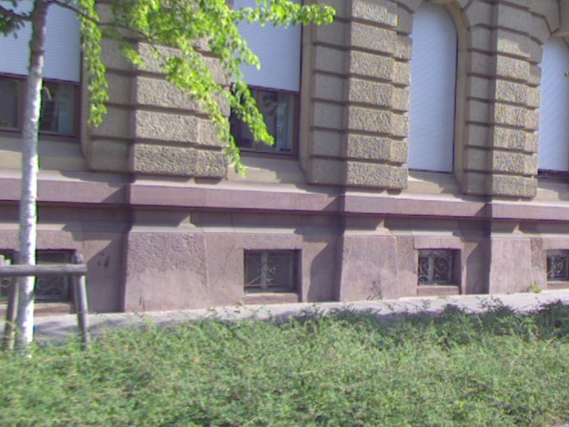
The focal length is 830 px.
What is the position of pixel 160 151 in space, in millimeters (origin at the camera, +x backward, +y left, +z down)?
(-10983, 1572, -768)

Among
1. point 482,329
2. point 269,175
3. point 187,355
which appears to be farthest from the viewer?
point 269,175

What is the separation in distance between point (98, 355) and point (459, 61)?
1037 centimetres

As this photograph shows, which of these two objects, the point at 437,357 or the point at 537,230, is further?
the point at 537,230

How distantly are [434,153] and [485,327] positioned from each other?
616 centimetres

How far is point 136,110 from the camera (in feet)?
35.5

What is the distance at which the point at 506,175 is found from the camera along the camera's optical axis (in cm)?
1462

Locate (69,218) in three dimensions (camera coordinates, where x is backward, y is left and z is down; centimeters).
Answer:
(-1054, 261, 7)

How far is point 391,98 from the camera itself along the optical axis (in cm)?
1308

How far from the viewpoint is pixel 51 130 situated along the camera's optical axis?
1073 centimetres

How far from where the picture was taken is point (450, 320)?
8.23 metres

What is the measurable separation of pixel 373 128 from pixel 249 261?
112 inches

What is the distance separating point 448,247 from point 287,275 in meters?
3.30

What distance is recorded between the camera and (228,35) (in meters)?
6.21

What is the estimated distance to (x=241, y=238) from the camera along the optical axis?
1172cm

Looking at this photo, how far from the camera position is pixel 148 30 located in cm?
676

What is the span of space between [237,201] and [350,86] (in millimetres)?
2574

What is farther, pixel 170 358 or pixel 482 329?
pixel 482 329

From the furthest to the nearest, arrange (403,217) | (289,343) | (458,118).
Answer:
(458,118), (403,217), (289,343)

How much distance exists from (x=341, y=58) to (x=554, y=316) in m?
5.15

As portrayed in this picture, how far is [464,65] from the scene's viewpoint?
14.4m

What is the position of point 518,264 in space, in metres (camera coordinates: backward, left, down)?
(-14.69, -4.29, 0.89)

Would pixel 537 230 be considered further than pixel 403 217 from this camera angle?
Yes
